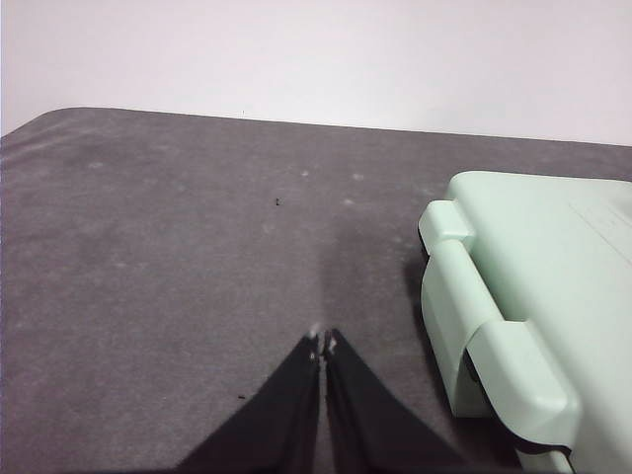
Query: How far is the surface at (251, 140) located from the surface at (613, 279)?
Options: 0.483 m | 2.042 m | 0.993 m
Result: 0.483 m
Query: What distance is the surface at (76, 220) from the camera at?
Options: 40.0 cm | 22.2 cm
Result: 40.0 cm
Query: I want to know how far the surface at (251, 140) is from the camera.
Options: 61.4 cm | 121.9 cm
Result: 61.4 cm
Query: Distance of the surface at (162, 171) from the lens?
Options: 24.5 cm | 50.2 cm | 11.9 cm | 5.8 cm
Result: 50.2 cm
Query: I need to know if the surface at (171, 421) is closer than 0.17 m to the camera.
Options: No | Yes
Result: No
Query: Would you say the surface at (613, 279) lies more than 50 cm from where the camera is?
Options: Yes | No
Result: No
